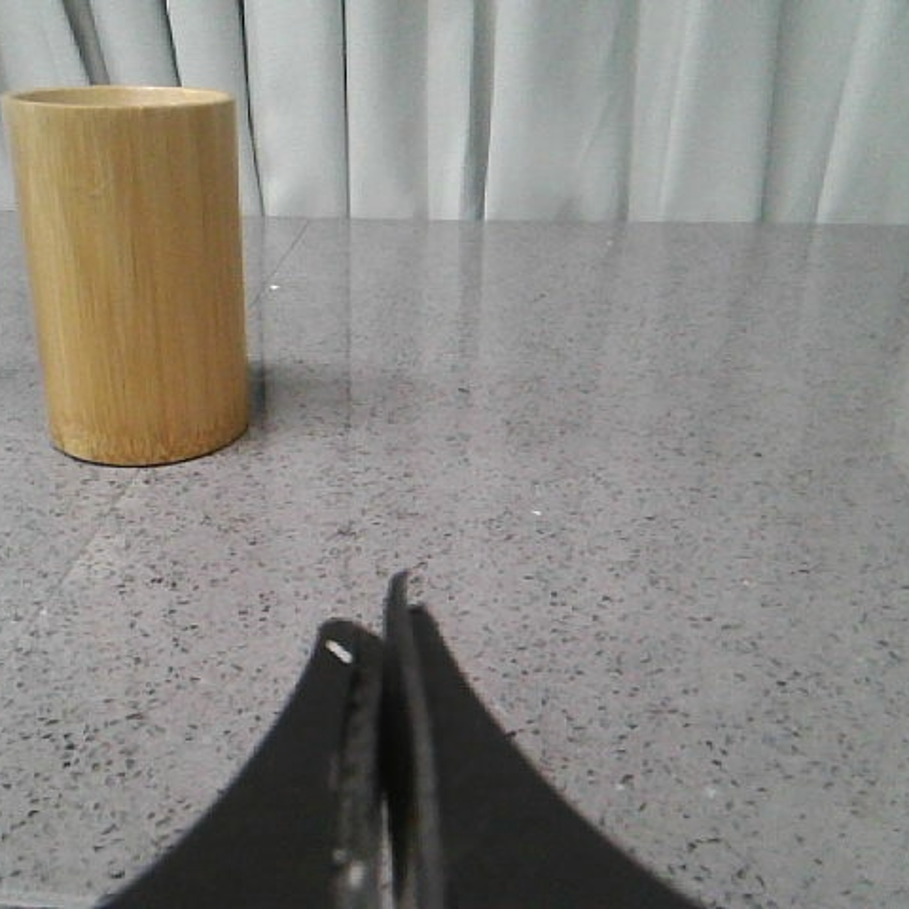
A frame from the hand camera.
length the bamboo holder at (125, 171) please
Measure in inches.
5.8 inches
